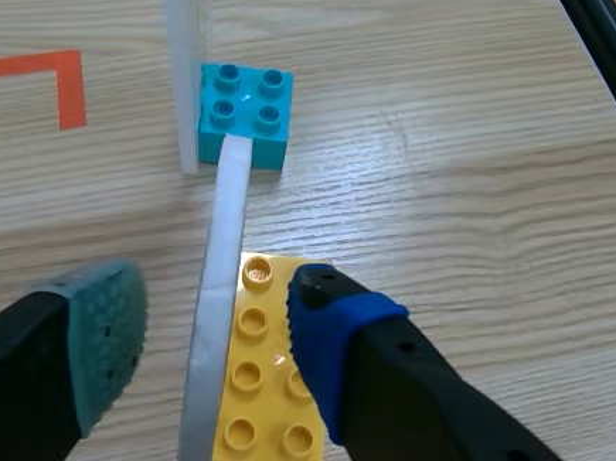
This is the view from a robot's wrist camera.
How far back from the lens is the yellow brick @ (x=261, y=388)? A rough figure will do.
Approximately 6 inches
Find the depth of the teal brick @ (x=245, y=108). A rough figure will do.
Approximately 8 inches
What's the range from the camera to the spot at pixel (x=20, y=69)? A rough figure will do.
Approximately 9 inches
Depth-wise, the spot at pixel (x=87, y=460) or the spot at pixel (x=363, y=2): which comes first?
The spot at pixel (x=87, y=460)
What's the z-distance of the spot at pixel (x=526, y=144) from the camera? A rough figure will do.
Approximately 9 inches
